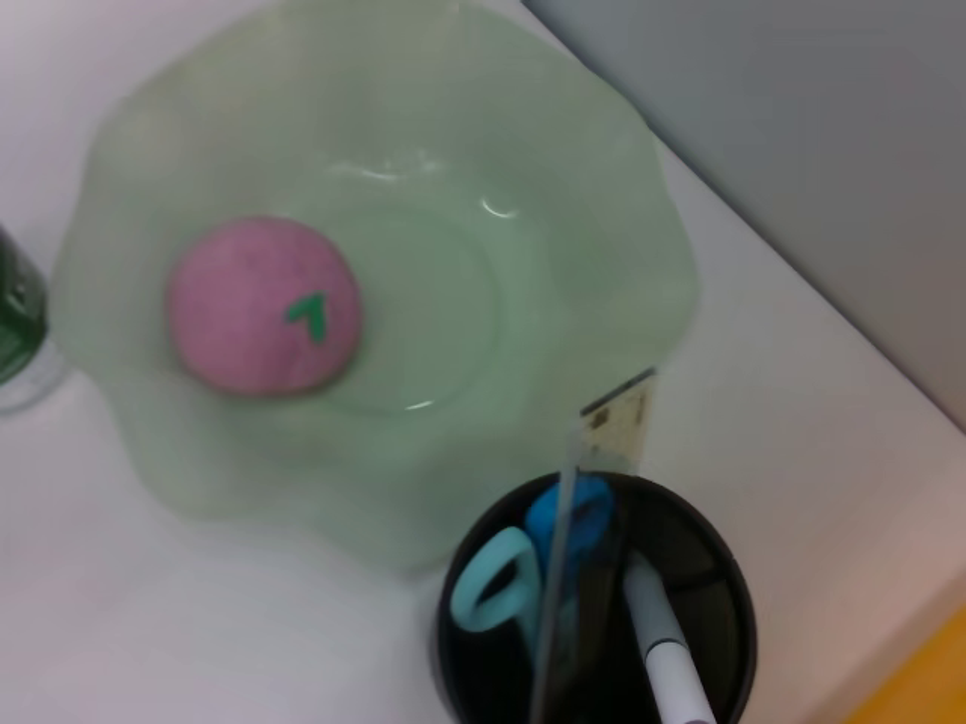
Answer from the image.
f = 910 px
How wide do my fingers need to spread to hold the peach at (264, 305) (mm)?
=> 66 millimeters
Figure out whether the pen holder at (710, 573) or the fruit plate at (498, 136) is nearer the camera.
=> The pen holder
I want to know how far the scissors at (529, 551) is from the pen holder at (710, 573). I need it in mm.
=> 51 millimeters
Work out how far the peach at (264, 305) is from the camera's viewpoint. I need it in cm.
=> 30.5 centimeters
